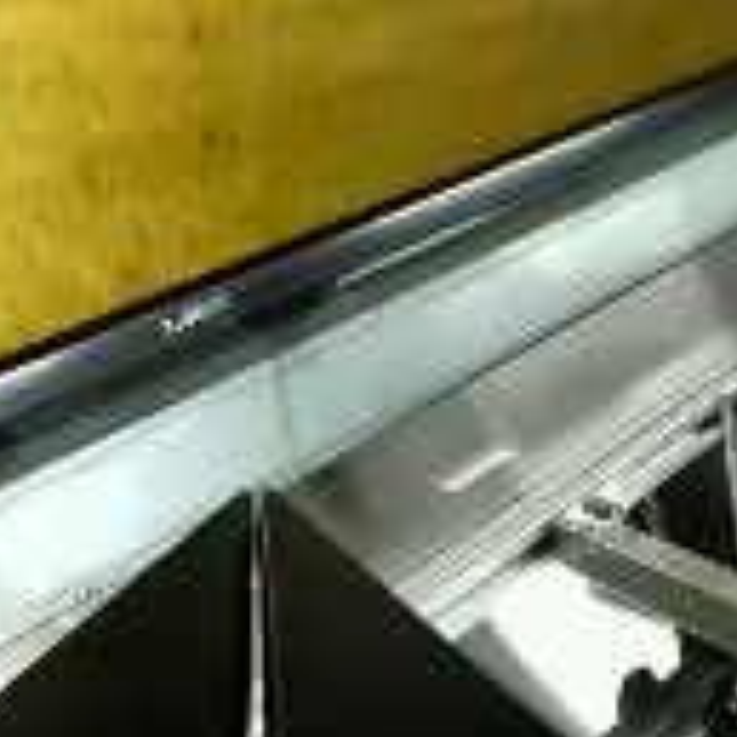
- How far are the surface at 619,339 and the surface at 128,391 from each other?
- 9.2 in
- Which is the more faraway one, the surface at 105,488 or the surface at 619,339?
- the surface at 619,339
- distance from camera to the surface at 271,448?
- 16.6 in
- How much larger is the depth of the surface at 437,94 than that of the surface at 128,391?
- 3.7 in
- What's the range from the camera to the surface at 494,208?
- 20.3 in
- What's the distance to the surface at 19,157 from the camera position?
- 14.4 in
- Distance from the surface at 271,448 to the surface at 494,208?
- 5.8 in
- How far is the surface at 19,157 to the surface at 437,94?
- 6.9 in
